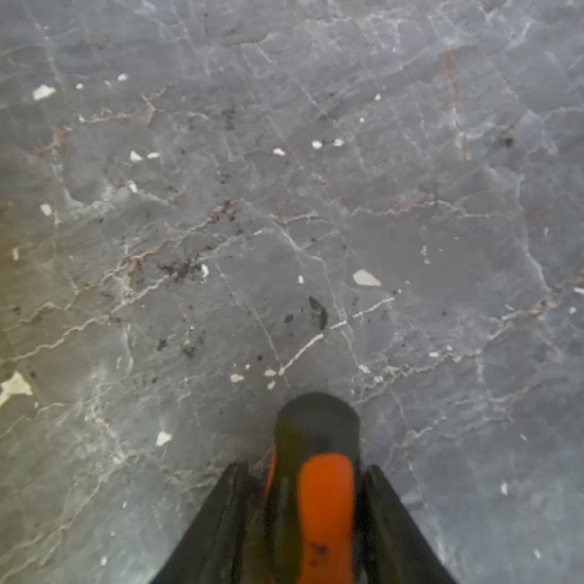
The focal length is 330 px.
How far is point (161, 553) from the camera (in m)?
0.09
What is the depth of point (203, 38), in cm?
11.8
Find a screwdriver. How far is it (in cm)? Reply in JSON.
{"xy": [322, 500], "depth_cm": 7.6}
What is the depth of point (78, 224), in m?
0.11
